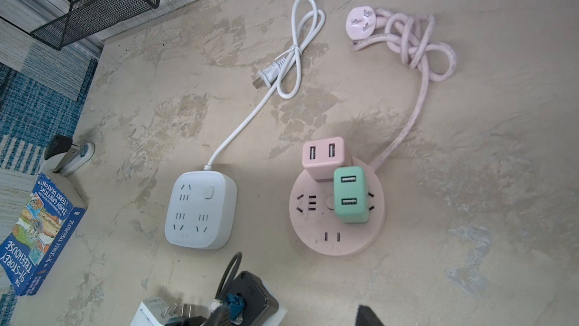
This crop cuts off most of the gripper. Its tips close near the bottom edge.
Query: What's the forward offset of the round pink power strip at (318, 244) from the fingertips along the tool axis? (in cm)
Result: Around 12.9cm to go.
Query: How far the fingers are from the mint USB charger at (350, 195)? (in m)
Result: The fingertips are 0.119m from the mint USB charger at (350, 195).
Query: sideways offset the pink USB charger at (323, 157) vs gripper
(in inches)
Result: Roughly 1.2in right for the pink USB charger at (323, 157).
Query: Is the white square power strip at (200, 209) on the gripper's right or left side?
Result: My answer: left.
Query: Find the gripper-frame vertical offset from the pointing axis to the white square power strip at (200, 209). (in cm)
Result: The up/down offset of the white square power strip at (200, 209) from the tool axis, in gripper coordinates, is 7.4cm down.
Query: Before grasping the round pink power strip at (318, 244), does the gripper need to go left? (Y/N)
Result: N
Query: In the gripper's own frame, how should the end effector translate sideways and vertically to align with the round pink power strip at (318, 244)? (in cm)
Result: The in-plane displacement from the gripper axis to the round pink power strip at (318, 244) amounts to 2.9cm right and 6.7cm down.
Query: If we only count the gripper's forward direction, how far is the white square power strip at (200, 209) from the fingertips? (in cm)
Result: About 20.7cm, forward only.
